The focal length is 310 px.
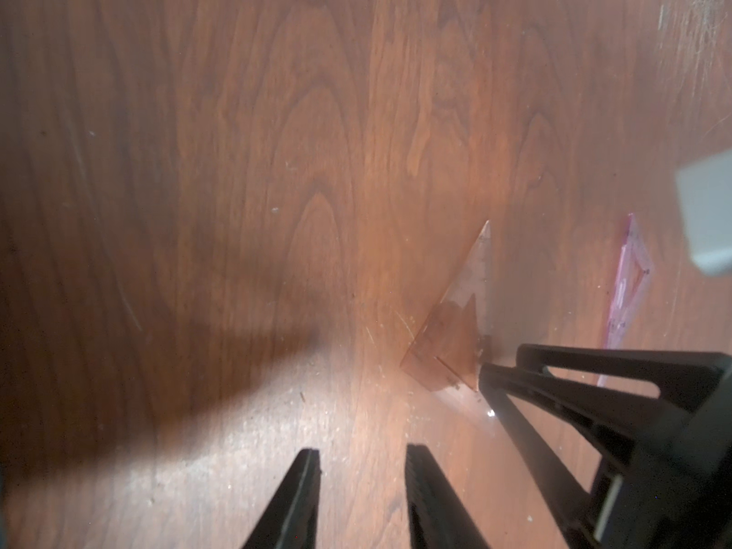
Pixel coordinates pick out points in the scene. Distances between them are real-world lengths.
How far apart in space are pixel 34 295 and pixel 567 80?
0.264 meters

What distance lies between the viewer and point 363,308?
13.6cm

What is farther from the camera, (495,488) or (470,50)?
(495,488)

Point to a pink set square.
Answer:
(627, 285)

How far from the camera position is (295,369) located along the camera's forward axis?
0.125m

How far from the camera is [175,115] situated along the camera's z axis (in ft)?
0.324

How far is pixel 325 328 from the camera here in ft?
0.423

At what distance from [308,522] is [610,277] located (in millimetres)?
254

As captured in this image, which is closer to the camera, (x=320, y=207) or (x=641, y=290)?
(x=320, y=207)

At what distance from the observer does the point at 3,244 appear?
0.083 metres

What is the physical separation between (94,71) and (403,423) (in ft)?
0.557

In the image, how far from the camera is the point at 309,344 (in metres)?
0.126

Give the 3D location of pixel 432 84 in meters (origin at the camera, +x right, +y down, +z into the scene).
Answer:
(0.031, -0.082, 0.143)

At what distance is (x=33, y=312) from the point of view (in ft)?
0.283

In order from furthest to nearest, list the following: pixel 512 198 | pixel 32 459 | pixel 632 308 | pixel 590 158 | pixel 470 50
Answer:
pixel 632 308 > pixel 590 158 > pixel 512 198 > pixel 470 50 > pixel 32 459

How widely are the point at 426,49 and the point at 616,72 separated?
0.162m

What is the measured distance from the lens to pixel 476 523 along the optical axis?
187 mm

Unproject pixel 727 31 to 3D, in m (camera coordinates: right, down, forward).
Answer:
(0.336, -0.212, 0.287)
